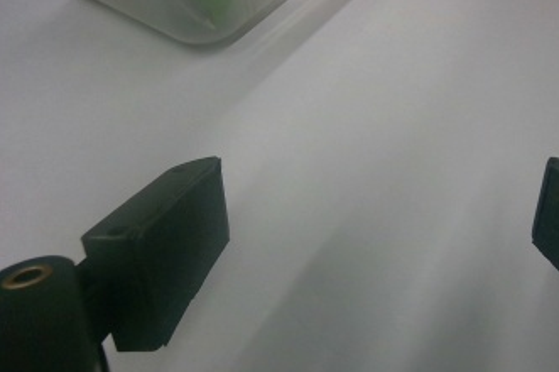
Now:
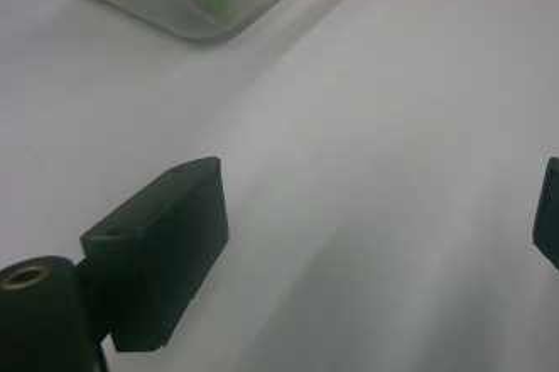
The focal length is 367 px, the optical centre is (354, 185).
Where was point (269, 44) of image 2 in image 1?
[269, 50]
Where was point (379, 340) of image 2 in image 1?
[377, 358]
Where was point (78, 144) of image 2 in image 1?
[74, 151]
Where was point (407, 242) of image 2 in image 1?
[407, 256]
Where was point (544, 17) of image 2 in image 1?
[547, 26]
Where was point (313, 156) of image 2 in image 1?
[312, 166]
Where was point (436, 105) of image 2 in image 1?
[437, 115]
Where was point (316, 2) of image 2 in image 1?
[317, 7]
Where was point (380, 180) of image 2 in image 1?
[380, 191]
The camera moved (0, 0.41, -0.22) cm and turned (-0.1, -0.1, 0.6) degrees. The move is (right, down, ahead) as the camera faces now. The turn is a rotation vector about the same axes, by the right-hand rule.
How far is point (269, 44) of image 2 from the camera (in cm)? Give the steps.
Same point in image 1: (269, 50)
Lens distortion: small
With the camera's turn undone = (269, 50) rotated by (0.1, 0.1, -0.6) degrees = (268, 50)
Parallax in y = 50 − 44 = 6 px, too small to triangulate
Estimated depth ≈ 18.7 cm
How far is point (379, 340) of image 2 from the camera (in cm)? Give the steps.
Same point in image 1: (377, 358)
Lens distortion: small
With the camera's turn undone = (377, 358) rotated by (0.1, 0.1, -0.6) degrees = (379, 357)
Parallax in y = 357 − 340 = 17 px
Pixels from centre = 357 − 185 = 172 px
Depth = (focal length × move down − pixels from centre × move ahead) ÷ parallax = (367 × 0.41 − 172 × (-0.22)) ÷ 17 = (150.47 − (-37.84)) ÷ 17 = 188.31 ÷ 17 = 11.1 cm
